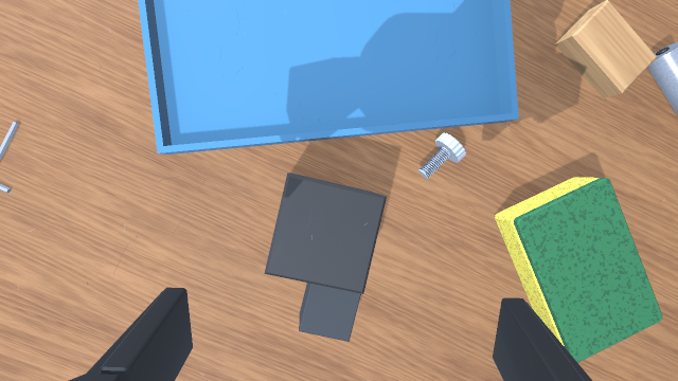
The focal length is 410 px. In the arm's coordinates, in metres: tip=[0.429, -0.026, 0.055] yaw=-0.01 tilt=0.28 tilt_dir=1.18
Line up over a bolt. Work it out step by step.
Bolt: at (444, 152)
Where the gripper would land: (326, 261)
Gap right in the picture ≈ 0.072 m
Gap up in the picture ≈ 0.058 m
Picture right, in the arm's axes = (cos(yaw), sin(yaw)) = (cos(-0.01), sin(-0.01)) = (1.000, -0.010)
Picture up, in the arm's axes = (-sin(yaw), cos(yaw)) = (0.010, 1.000)
Move = gap right × picture right + gap up × picture up = 0.072 × (1.000, -0.010) + 0.058 × (0.010, 1.000) = (0.073, 0.057) m
Target = tip + move = (0.429, -0.026) + (0.073, 0.057) = (0.502, 0.031) m
Length of the move = √(0.073² + 0.057²) = 0.093 m
Lined up before moving (within 0.02 m)? 0.093 ≥ 0.02, so no
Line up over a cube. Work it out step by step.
Cube: at (325, 233)
Where the gripper would land: (326, 261)
Gap right in the picture ≈ 0.000 m
Gap up in the picture ≈ 0.014 m
Picture right, in the arm's axes = (cos(yaw), sin(yaw)) = (cos(-0.01), sin(-0.01)) = (1.000, -0.010)
Picture up, in the arm's axes = (-sin(yaw), cos(yaw)) = (0.010, 1.000)
Move = gap right × picture right + gap up × picture up = 0.000 × (1.000, -0.010) + 0.014 × (0.010, 1.000) = (0.000, 0.014) m
Target = tip + move = (0.429, -0.026) + (0.000, 0.014) = (0.429, -0.012) m
Length of the move = √(0.000² + 0.014²) = 0.014 m
Lined up before moving (within 0.02 m)? 0.014 < 0.02, so yes
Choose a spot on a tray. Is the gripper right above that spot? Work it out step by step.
Tray: at (323, 69)
Where the gripper would land: (326, 261)
Gap right in the picture ≈ -0.001 m
Gap up in the picture ≈ 0.106 m
Picture right, in the arm's axes = (cos(yaw), sin(yaw)) = (cos(-0.01), sin(-0.01)) = (1.000, -0.010)
Picture up, in the arm's axes = (-sin(yaw), cos(yaw)) = (0.010, 1.000)
Move = gap right × picture right + gap up × picture up = -0.001 × (1.000, -0.010) + 0.106 × (0.010, 1.000) = (0.000, 0.106) m
Target = tip + move = (0.429, -0.026) + (0.000, 0.106) = (0.429, 0.080) m
Length of the move = √(0.000² + 0.106²) = 0.106 m
Lined up (within 0.02 m)? 0.106 ≥ 0.02, so no
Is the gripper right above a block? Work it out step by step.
Block: at (606, 50)
Where the gripper would land: (326, 261)
Gap right in the picture ≈ 0.168 m
Gap up in the picture ≈ 0.123 m
Picture right, in the arm's axes = (cos(yaw), sin(yaw)) = (cos(-0.01), sin(-0.01)) = (1.000, -0.010)
Picture up, in the arm's axes = (-sin(yaw), cos(yaw)) = (0.010, 1.000)
Move = gap right × picture right + gap up × picture up = 0.168 × (1.000, -0.010) + 0.123 × (0.010, 1.000) = (0.169, 0.121) m
Target = tip + move = (0.429, -0.026) + (0.169, 0.121) = (0.598, 0.095) m
Length of the move = √(0.169² + 0.121²) = 0.208 m
Lined up (within 0.02 m)? 0.208 ≥ 0.02, so no
